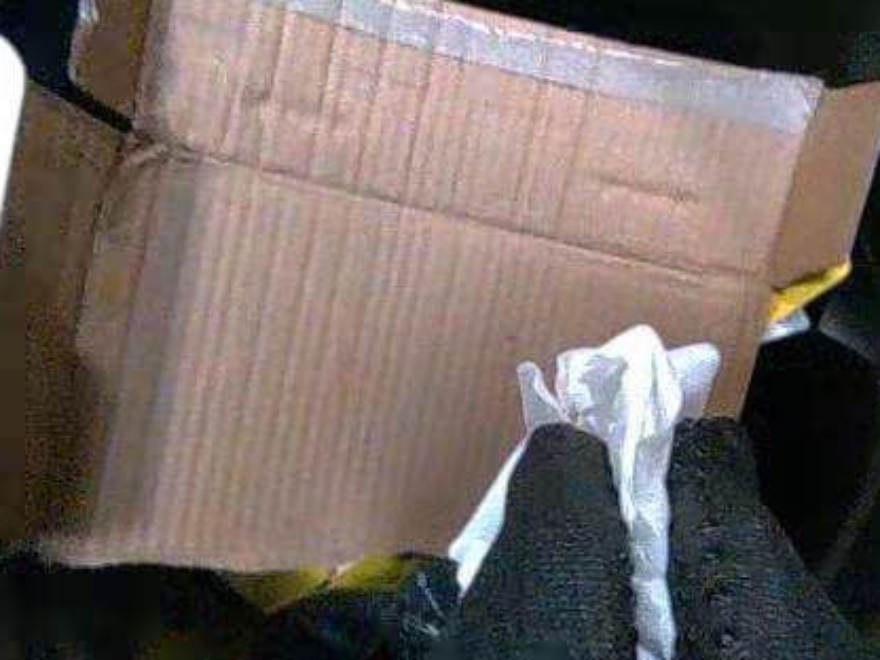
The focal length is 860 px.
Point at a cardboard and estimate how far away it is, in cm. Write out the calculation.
Pixel: (381, 193)
Edges: (346, 560), (482, 11)
Apparent size = √((482 − 346)² + (560 − 11)²) = 566 px
True size ≈ 16.1 cm
Distance from the camera = focal length × true size ÷ apparent size = 860 × 16.1 ÷ 566 = 24.5 cm
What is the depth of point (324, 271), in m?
0.241
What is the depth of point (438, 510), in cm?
25.8
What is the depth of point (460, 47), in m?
0.237
